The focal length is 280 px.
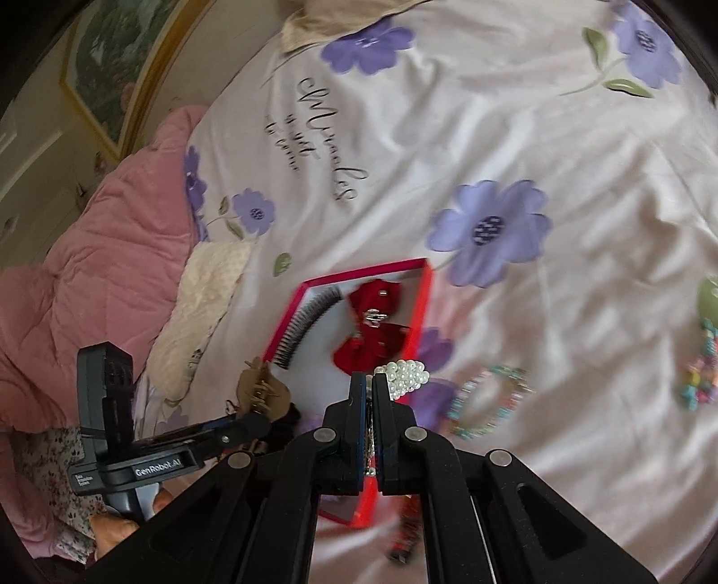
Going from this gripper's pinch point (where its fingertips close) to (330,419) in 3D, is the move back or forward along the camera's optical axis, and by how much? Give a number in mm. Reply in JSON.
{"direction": "back", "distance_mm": 36}

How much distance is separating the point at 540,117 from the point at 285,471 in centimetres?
46.7

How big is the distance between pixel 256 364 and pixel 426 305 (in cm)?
18.6

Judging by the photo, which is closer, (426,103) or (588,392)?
(588,392)

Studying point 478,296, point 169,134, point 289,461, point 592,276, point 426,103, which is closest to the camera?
point 289,461

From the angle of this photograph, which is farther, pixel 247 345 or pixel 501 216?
pixel 247 345

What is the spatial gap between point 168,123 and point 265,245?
553mm

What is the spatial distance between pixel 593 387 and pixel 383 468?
182mm

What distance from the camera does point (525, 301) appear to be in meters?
0.233

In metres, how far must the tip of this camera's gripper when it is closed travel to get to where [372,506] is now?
0.139

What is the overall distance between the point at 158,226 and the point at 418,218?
70.8 cm

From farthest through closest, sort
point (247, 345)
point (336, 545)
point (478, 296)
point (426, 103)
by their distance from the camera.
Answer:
point (247, 345) > point (426, 103) > point (478, 296) > point (336, 545)

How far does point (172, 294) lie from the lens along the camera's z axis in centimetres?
65.1

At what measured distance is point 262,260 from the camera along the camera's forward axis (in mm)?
601

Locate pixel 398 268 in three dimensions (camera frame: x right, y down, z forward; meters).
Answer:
(0.043, -0.049, 0.345)

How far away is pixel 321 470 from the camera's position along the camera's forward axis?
6.9cm

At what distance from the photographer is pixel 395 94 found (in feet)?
1.111

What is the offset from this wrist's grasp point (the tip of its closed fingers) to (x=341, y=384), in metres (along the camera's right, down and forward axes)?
(-0.027, 0.048, 0.169)

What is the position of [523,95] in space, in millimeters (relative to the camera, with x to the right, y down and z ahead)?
(235, -313, 266)

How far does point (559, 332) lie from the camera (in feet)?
0.630

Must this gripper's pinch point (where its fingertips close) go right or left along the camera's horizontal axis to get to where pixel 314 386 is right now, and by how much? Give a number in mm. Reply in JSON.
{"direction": "left", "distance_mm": 60}

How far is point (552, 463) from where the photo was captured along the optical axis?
133mm

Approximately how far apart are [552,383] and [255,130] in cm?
63.2

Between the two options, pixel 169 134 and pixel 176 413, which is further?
pixel 169 134

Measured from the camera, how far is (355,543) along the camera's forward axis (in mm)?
168

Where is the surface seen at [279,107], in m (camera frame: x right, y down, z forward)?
(-0.159, -0.377, 0.402)

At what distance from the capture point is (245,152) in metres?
0.502
